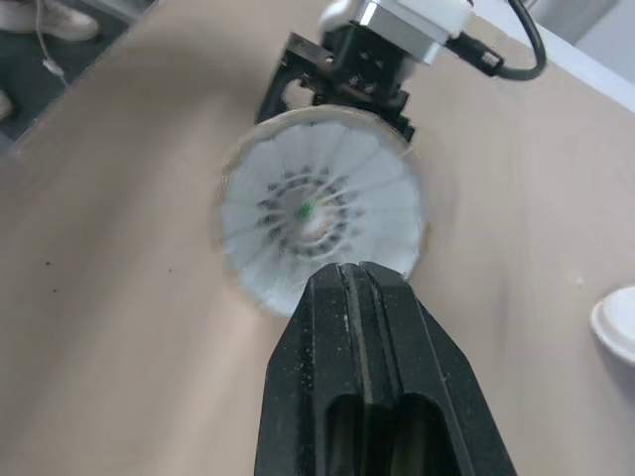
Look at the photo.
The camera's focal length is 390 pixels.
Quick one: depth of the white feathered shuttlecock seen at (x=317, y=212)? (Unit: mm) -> Around 178 millimeters
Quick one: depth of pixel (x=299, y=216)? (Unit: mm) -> Around 166 millimeters
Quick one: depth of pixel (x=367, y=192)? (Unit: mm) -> Around 155 millimeters
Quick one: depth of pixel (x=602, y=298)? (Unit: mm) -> Around 362 millimeters
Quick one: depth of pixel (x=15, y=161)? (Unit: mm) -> Around 213 millimeters
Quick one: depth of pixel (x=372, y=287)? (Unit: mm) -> Around 77 millimeters
